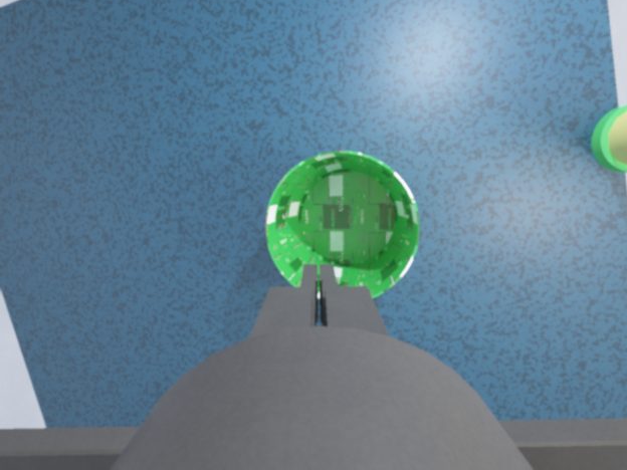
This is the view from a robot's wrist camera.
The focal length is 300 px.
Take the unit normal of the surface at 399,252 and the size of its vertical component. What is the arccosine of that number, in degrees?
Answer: Around 85°
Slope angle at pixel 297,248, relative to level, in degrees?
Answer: Around 82°
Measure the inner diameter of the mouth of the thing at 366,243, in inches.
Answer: Around 6.8 in
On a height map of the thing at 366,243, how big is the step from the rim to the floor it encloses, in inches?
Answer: Around 5.2 in
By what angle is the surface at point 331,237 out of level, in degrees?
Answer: Around 0°
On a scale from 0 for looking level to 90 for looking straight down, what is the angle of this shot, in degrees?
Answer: Around 77°
